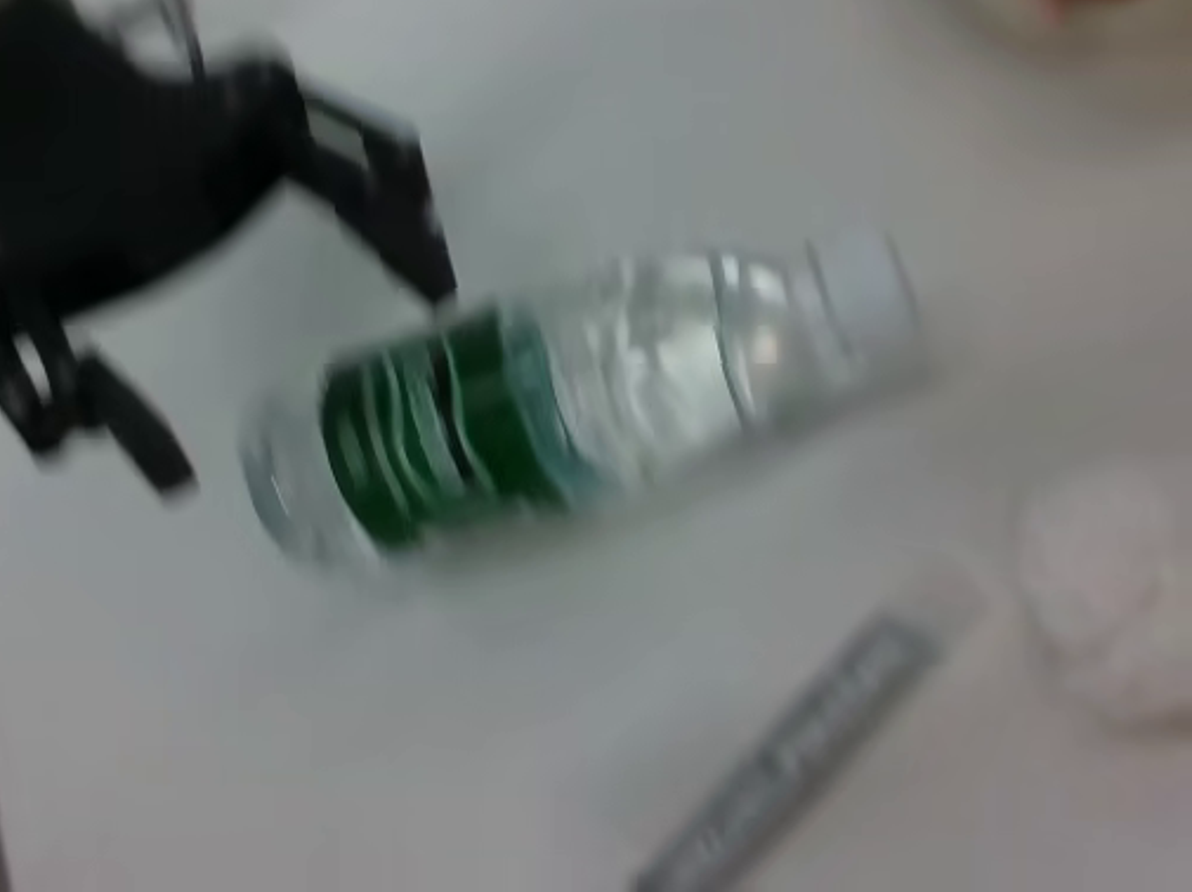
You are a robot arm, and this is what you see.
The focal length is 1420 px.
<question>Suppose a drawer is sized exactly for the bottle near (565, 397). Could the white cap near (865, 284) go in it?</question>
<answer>yes</answer>
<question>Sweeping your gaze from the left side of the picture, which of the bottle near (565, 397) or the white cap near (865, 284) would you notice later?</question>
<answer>the white cap</answer>
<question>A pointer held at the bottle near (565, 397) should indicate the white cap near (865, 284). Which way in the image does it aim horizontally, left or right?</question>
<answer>right</answer>
